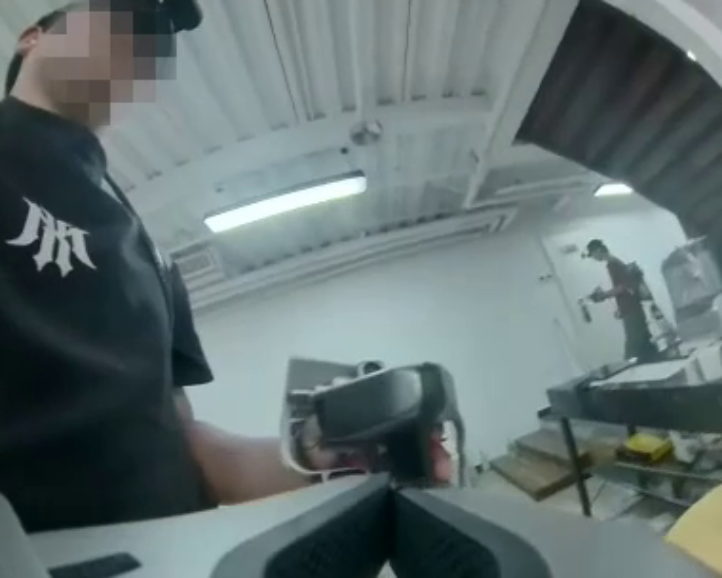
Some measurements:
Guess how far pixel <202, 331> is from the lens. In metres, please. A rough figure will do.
3.26 m.
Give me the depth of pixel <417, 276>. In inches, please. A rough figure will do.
129 in.
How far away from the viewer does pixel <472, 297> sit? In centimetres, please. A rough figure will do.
313 cm.
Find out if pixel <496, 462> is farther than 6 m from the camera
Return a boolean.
False
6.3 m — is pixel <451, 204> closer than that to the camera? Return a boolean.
True
